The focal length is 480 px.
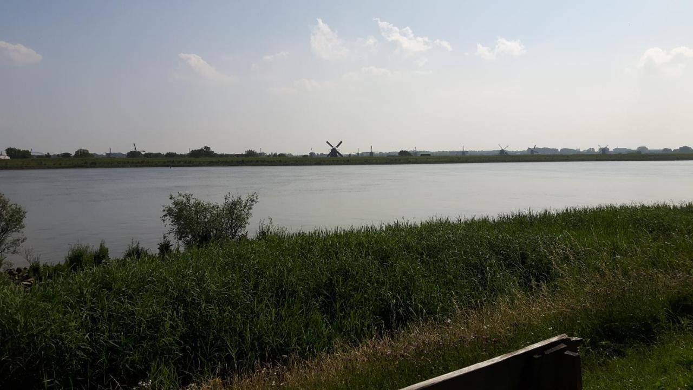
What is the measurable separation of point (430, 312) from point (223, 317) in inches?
117

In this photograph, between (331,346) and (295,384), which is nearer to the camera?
(295,384)

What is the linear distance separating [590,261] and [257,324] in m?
5.81

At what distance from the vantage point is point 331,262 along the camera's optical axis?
305 inches

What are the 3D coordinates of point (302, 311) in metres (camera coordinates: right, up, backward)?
(-0.58, -1.53, -6.24)

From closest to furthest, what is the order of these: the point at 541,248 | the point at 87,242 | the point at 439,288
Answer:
the point at 439,288
the point at 541,248
the point at 87,242

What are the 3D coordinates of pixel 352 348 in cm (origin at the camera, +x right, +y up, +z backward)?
(7, -184, -572)

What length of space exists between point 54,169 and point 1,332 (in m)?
72.6

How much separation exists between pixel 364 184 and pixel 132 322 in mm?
33375

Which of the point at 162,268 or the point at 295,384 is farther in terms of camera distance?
the point at 162,268

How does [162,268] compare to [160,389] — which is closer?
[160,389]

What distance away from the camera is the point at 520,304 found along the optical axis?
21.8ft

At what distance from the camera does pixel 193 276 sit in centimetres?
647

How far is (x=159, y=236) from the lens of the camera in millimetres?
15859

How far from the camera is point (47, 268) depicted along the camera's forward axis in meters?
9.33

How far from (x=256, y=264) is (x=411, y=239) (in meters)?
3.62

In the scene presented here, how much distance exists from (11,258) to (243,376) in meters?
10.9

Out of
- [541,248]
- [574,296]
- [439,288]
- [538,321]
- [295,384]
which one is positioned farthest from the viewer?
[541,248]

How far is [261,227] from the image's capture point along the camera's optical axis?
1472cm

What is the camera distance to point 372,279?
7.32 metres

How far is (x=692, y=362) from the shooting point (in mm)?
3844

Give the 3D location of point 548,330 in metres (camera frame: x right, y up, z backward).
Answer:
(2.07, -1.39, -4.88)

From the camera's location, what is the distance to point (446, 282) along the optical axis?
7.68 meters
